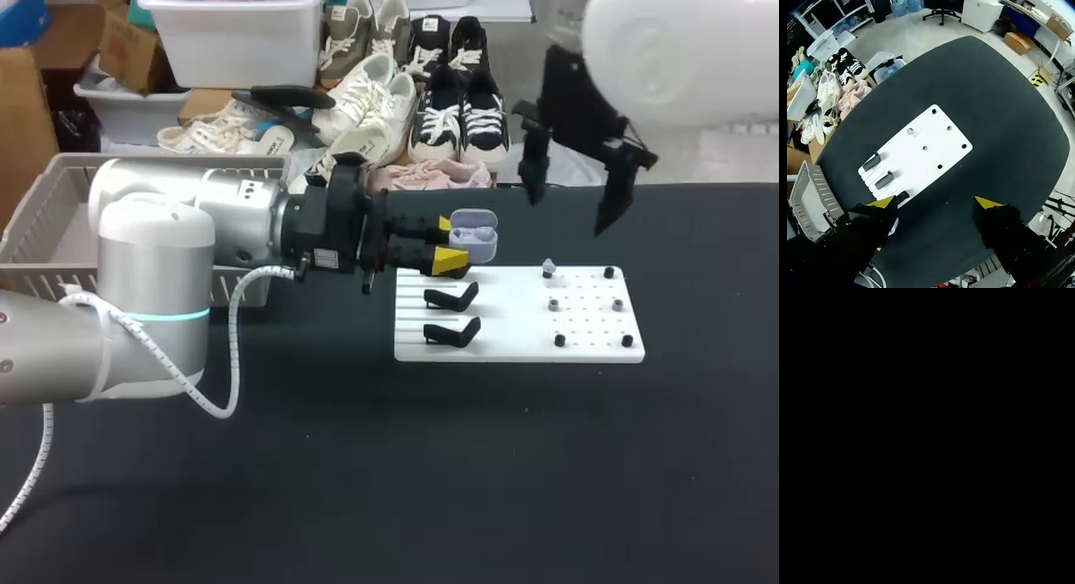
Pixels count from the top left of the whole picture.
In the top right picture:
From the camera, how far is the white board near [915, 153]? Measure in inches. 12.8 in
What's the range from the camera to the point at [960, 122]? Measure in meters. 0.335 m
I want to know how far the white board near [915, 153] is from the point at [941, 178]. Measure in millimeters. 95 mm
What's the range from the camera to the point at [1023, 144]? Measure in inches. 12.5 in
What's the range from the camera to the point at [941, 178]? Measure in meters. 0.319 m
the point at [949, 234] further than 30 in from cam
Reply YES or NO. NO
